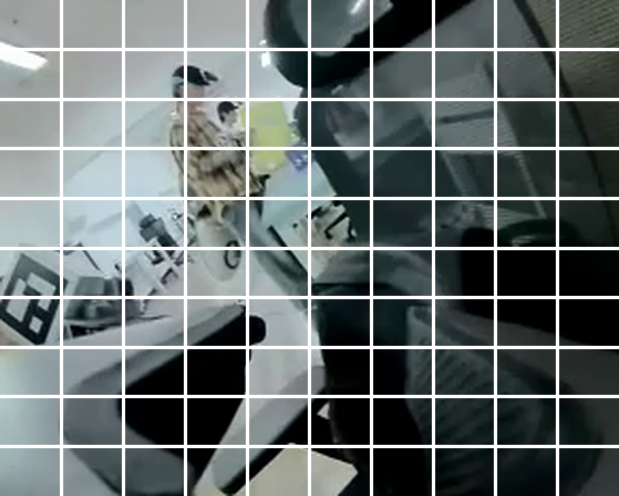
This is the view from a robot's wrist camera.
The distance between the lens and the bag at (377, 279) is 23.6 centimeters.
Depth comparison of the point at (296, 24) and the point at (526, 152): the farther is the point at (296, 24).
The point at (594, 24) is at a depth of 14.9 centimeters.
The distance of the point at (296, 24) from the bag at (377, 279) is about 31.5 centimeters.
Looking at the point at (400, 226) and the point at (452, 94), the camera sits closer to the point at (452, 94).
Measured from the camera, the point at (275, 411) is 50.6 centimeters away.
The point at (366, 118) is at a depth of 39.9 centimeters.
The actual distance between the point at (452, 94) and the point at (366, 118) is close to 13.1 centimeters.
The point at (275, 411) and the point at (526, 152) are 49.0 centimeters apart.
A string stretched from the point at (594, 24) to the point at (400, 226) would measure 34.9 centimeters.
